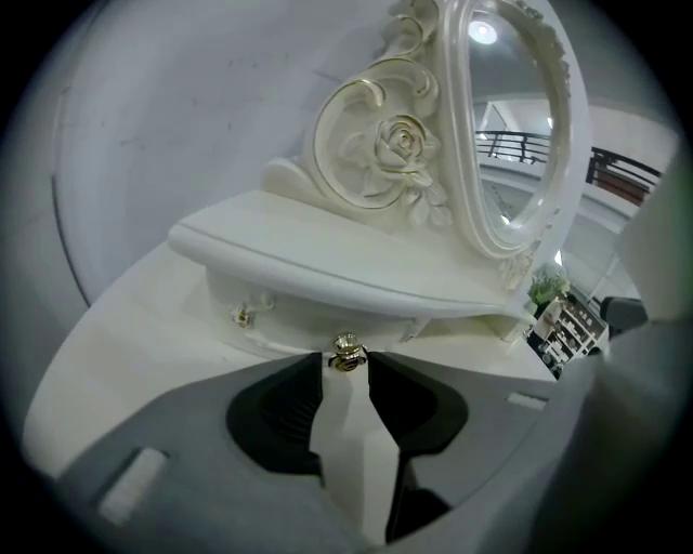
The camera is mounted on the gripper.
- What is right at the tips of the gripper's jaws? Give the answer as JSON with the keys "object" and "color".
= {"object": "drawer knob", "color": "gold"}
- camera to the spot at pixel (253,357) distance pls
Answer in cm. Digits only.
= 11.1
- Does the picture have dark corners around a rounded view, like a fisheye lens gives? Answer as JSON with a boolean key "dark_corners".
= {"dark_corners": true}
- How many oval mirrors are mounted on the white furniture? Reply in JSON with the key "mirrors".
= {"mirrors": 1}
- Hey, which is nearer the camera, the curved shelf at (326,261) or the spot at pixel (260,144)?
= curved shelf at (326,261)
